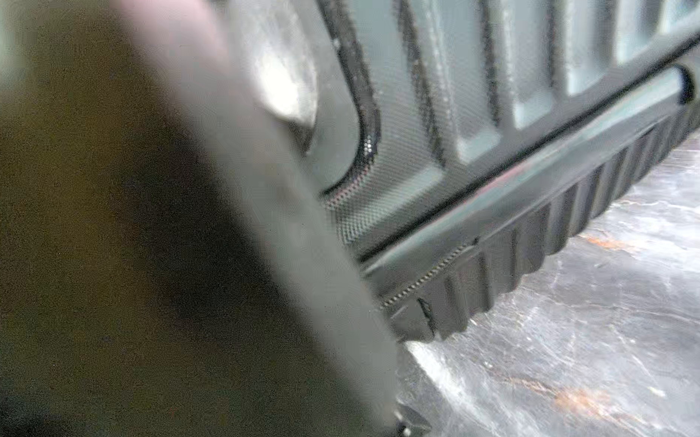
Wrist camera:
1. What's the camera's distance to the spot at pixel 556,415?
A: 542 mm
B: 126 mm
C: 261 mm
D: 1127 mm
B
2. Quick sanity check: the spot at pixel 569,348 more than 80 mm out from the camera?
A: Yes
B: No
A
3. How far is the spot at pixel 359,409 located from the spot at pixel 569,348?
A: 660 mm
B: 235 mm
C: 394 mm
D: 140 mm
D
